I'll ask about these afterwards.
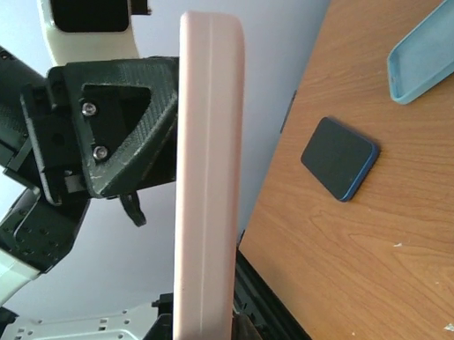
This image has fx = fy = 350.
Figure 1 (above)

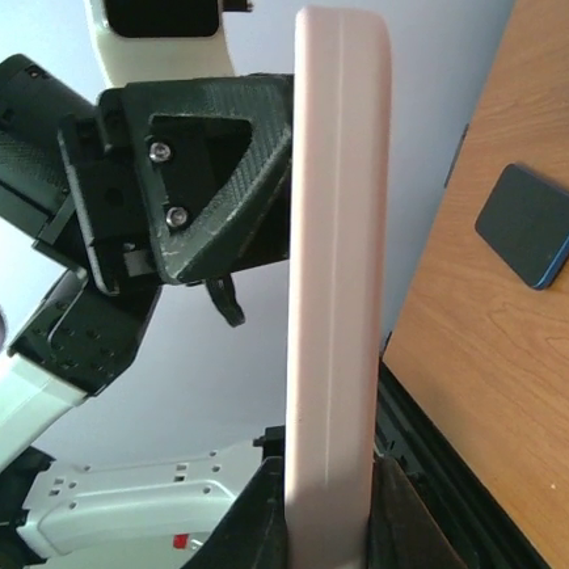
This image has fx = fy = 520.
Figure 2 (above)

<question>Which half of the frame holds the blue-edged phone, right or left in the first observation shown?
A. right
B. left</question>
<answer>A.</answer>
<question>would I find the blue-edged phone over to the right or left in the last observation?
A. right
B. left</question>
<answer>A.</answer>
